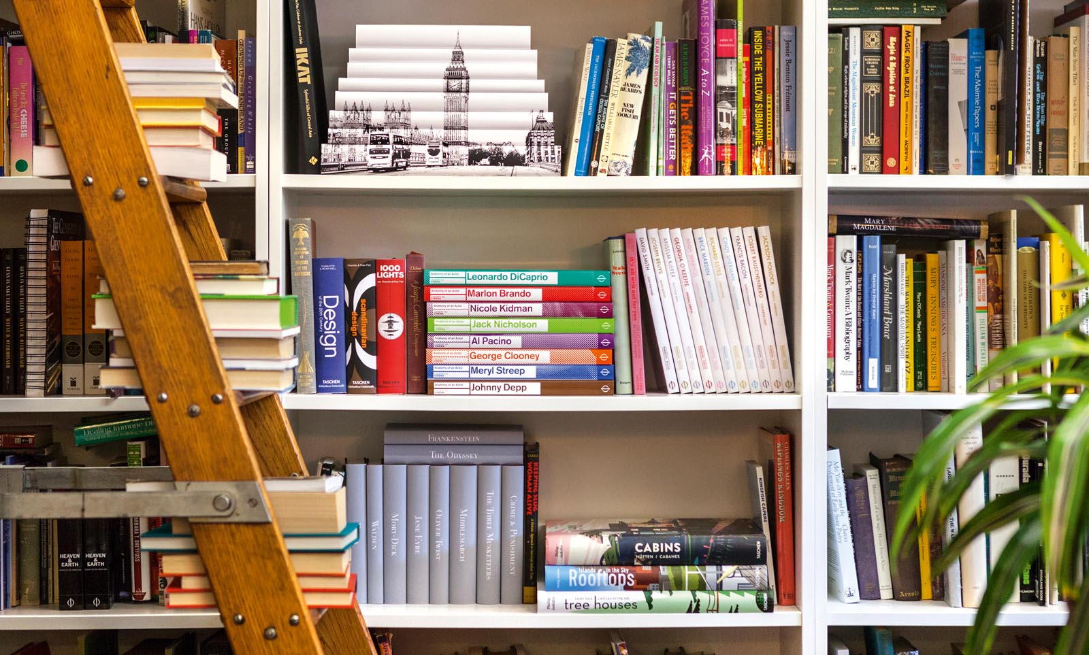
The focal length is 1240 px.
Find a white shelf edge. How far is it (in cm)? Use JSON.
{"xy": [538, 183], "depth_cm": 147.3}
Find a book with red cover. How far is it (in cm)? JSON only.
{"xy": [780, 507], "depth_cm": 151.7}
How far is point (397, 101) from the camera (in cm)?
147.3
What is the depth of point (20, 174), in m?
1.466
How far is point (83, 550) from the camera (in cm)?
147.4
